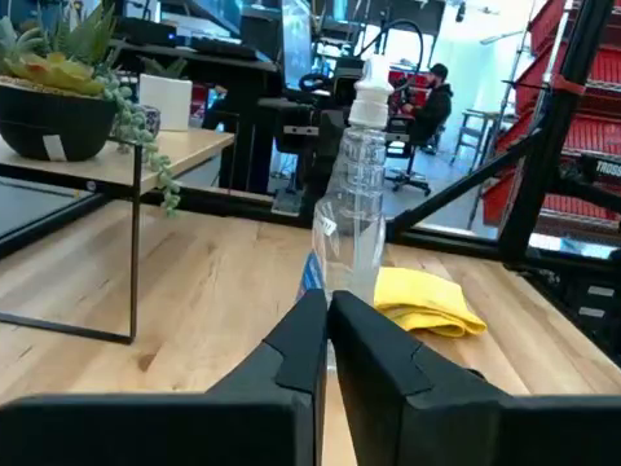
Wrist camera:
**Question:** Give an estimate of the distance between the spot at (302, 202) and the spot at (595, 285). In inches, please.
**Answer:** 22.3 in

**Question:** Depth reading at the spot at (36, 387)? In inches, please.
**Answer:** 11.8 in

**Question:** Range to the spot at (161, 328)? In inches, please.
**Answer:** 15.7 in

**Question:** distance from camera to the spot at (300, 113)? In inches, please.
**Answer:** 23.1 in

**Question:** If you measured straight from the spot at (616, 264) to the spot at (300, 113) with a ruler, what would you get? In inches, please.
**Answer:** 25.9 in

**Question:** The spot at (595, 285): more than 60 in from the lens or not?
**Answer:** no

